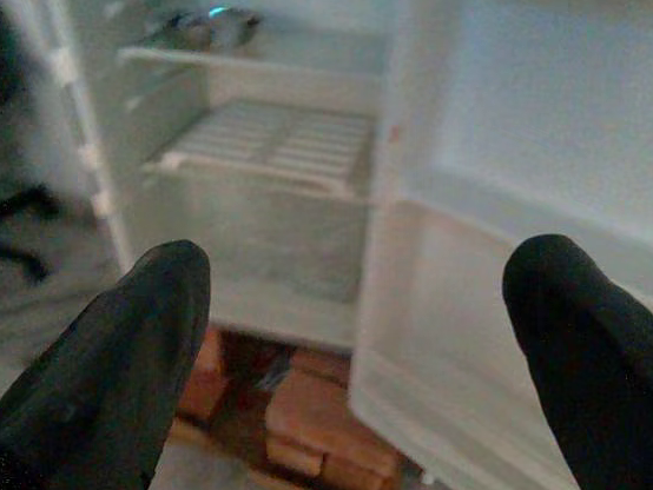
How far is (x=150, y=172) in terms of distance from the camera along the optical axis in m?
0.750

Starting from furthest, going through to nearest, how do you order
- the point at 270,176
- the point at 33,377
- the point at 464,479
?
the point at 270,176
the point at 464,479
the point at 33,377

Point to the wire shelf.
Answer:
[270, 139]

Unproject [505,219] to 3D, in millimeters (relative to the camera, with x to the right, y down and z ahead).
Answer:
(150, -21, 401)

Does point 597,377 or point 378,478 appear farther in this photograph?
point 378,478

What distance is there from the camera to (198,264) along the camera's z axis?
0.314ft

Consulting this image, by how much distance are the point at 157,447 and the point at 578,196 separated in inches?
15.77

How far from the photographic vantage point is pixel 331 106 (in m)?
0.872

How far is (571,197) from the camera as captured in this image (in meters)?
0.397

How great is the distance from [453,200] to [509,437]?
276 mm

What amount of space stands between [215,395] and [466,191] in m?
0.652

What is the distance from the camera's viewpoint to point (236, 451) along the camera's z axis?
2.697ft

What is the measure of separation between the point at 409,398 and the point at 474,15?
0.411m

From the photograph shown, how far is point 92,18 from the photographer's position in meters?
0.579

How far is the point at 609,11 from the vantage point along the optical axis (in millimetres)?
323

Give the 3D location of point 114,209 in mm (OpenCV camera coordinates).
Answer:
(-316, -54, 706)

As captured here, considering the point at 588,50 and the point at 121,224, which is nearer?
the point at 588,50

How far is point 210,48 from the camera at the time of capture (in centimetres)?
64.9
